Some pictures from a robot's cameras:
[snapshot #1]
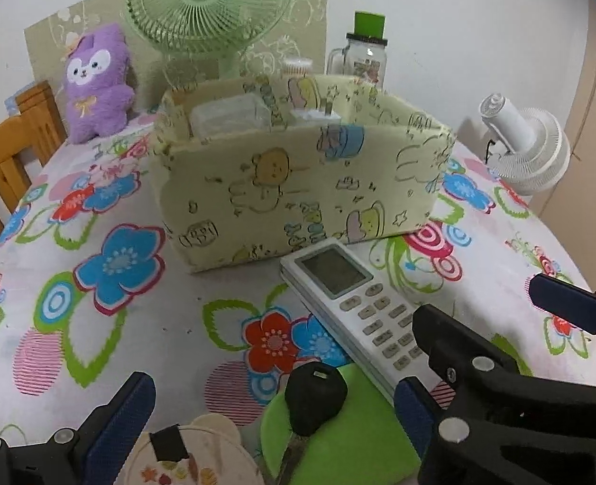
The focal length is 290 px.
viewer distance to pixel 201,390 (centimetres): 14.0
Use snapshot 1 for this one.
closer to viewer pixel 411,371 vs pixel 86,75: pixel 411,371
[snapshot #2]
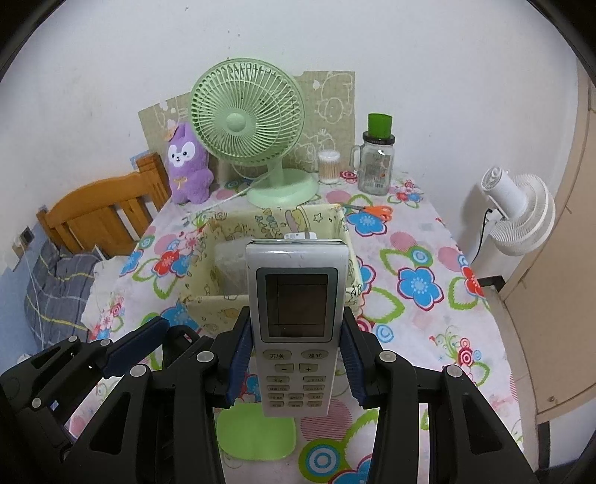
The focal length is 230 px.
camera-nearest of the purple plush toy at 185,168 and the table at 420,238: table
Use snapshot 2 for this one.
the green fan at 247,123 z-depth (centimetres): 32.4
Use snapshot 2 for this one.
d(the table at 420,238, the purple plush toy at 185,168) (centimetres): 55.6
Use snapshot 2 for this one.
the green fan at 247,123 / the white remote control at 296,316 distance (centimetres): 33.8
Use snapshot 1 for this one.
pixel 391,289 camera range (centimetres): 16.9
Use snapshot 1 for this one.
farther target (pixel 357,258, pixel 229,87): pixel 229,87
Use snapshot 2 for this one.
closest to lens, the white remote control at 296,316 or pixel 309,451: white remote control at 296,316
